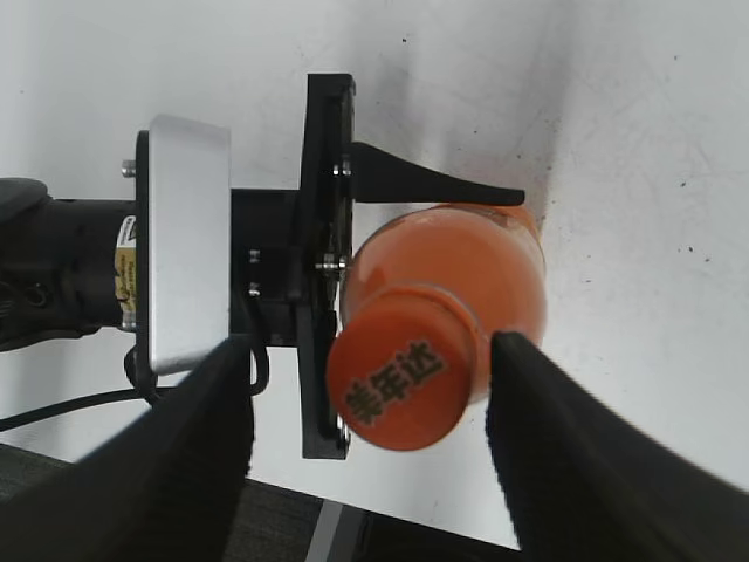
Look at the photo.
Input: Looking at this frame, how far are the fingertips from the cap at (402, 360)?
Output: About 1.3 centimeters
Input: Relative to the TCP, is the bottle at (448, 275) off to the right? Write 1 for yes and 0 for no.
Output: 1
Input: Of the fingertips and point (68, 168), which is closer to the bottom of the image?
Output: The fingertips
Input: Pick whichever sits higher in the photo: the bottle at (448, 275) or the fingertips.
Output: The bottle at (448, 275)
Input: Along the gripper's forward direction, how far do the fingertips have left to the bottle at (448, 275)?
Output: About 3.3 centimeters
